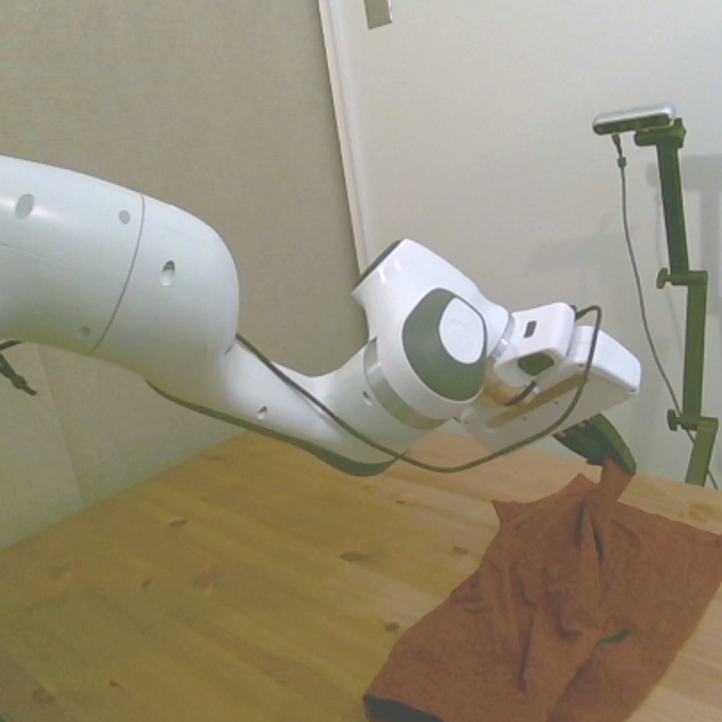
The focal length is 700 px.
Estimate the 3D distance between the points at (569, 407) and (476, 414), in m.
0.098
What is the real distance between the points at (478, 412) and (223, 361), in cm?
29.5
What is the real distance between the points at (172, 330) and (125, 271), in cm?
4.7
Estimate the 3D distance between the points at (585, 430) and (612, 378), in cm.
9.0
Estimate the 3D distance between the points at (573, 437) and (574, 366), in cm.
11.6
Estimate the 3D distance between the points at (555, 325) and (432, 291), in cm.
11.6
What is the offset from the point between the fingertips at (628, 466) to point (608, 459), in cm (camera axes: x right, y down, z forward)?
-2.4, -1.0, -1.3
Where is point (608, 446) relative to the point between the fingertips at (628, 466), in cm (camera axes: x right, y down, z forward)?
-2.8, -2.5, -2.8
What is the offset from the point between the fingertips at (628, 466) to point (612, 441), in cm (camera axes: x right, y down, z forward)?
-2.5, -3.1, -2.7
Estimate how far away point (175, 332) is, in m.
0.445
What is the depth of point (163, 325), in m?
0.438
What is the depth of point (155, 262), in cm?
42.8
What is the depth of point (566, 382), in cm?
65.4
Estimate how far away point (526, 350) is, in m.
0.625
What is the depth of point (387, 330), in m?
0.571
